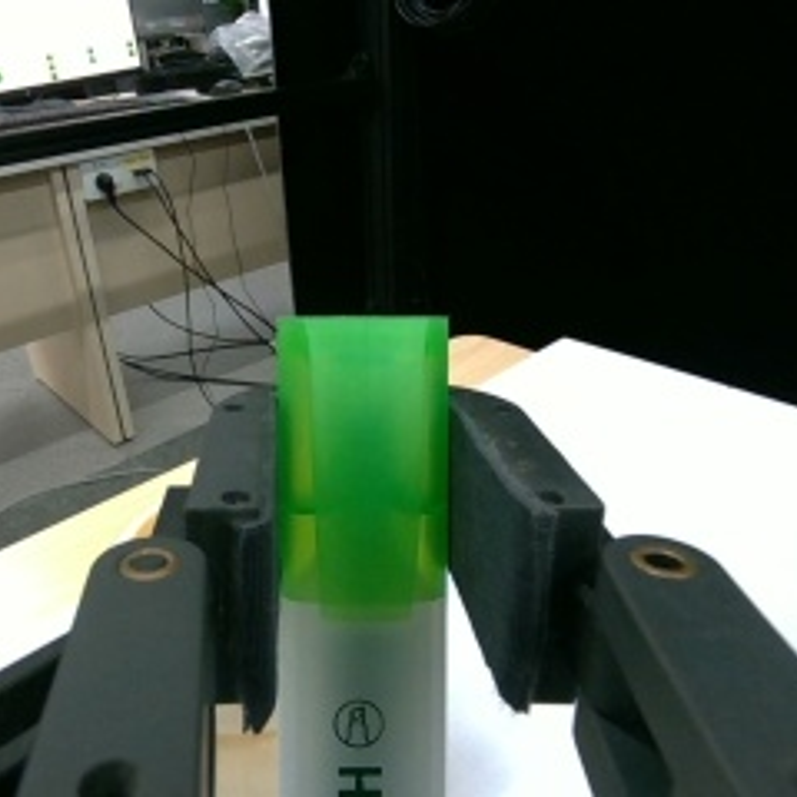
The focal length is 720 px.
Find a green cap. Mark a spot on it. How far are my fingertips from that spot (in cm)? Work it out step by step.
Where the fingertips would meet: at (363, 446), depth ≈ 11.4 cm
Green cap: at (363, 366), depth ≈ 9.1 cm
Forward = object depth − fingertip depth = 9.1 − 11.4 = -2.3 cm
Right of the fingertips ≈ -0.2 cm
Down from the fingertips ≈ -1.1 cm
Straight-line distance = √(forward² + right² + down²) = √((-2.3)² + (-0.2)² + (-1.1)²) = 2.6 cm
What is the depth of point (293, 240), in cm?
141.5
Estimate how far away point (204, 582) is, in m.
0.066
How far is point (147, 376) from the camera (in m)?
2.139
